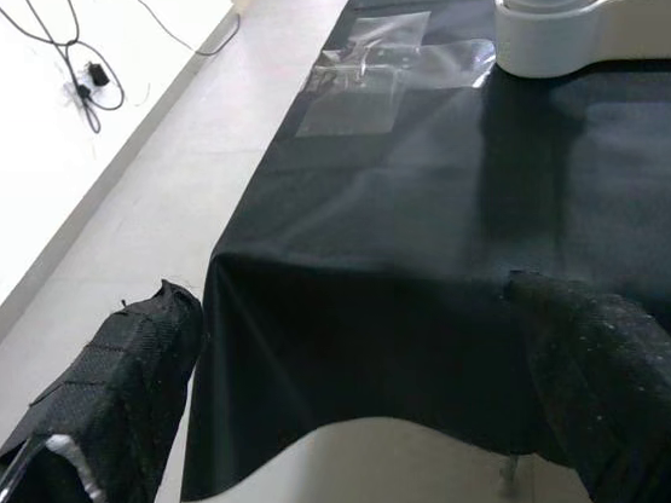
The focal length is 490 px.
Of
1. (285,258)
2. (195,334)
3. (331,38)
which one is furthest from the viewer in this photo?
(331,38)

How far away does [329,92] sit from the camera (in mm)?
310

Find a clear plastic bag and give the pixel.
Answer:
(383,68)

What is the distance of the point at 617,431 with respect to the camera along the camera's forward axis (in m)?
0.071

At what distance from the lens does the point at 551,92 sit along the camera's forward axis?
0.849 ft

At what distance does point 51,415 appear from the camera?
62mm

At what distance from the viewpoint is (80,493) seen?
6.0 centimetres

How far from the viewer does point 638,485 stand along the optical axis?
0.221ft

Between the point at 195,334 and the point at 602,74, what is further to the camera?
the point at 602,74

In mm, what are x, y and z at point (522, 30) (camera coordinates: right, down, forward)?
(101, -119, 265)

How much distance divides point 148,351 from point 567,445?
72 millimetres

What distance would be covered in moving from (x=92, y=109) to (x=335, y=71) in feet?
4.897

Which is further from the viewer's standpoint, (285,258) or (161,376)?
(285,258)

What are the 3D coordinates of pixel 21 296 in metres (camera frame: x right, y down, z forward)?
(-0.877, 0.127, 1.331)

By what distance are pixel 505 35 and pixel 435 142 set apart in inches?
3.12

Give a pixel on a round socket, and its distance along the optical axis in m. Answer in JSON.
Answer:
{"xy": [550, 38], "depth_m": 0.259}

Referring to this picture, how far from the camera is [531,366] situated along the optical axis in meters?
0.097

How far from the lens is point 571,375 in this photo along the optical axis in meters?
0.081

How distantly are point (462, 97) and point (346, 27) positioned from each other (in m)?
0.136
